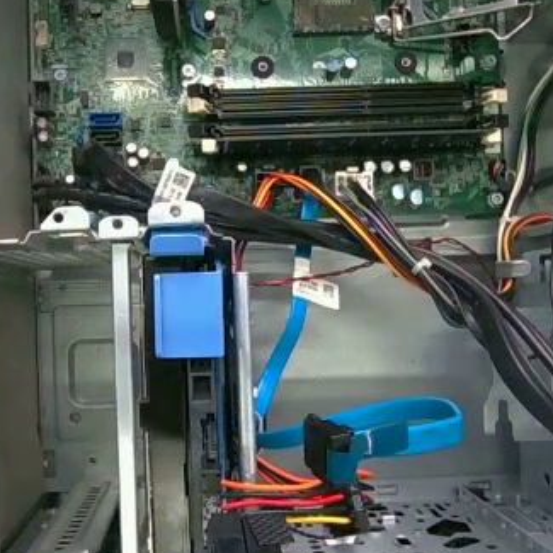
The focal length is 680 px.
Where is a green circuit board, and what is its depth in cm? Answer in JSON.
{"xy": [104, 60], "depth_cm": 35.1}
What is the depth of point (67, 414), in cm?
36.0
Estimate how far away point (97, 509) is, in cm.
30.0
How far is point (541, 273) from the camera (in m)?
0.306
